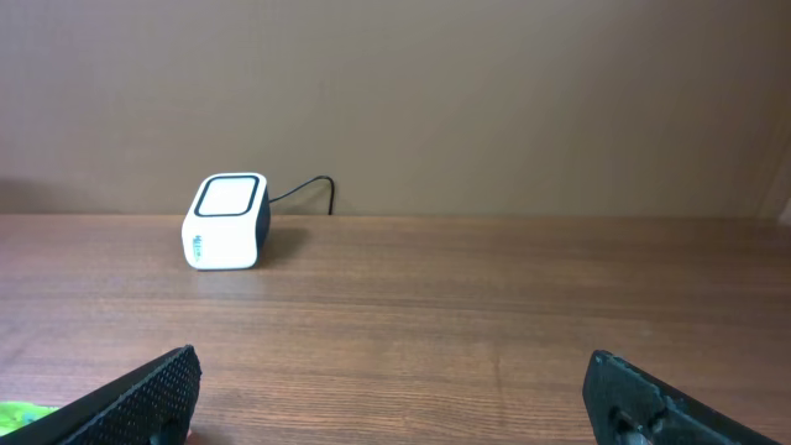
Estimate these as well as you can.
Prompt: The scanner at column 228, row 223: nearer than 200mm to the end effector's fingertips? Reply YES or NO.
Response: NO.

